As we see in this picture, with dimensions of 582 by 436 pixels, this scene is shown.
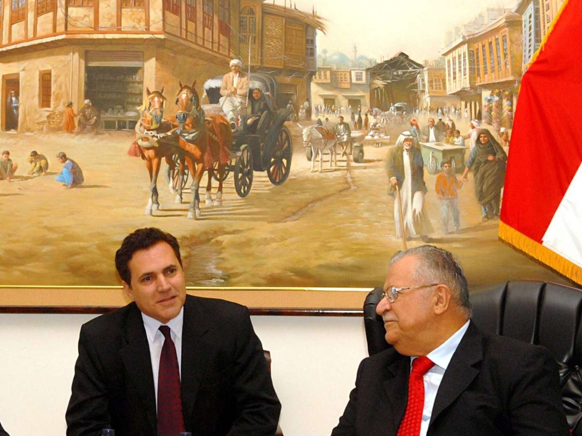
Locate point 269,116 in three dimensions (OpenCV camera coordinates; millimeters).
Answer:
(-94, -441, 4592)

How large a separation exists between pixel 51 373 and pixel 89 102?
1.22m

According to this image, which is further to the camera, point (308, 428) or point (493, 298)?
point (308, 428)

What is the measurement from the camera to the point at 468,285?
3962 millimetres

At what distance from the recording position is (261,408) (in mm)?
4001

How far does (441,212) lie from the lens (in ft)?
14.8

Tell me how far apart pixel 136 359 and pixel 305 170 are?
1151mm

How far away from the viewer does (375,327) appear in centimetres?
382

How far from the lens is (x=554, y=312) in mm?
3742

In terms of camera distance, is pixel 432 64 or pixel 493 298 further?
pixel 432 64

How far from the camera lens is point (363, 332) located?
4.57 metres

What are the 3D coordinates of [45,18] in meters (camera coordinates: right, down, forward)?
(-1.11, -0.90, 4.69)

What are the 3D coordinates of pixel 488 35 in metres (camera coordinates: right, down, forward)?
(0.83, -0.77, 4.52)

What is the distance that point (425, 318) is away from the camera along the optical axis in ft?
11.1

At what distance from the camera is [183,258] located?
14.9 ft

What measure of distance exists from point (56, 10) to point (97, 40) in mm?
236

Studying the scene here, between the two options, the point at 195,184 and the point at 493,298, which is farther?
the point at 195,184

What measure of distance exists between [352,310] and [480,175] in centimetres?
78

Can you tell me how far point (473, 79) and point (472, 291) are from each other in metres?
0.97

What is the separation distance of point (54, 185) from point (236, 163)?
812mm

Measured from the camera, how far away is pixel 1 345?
15.1 feet
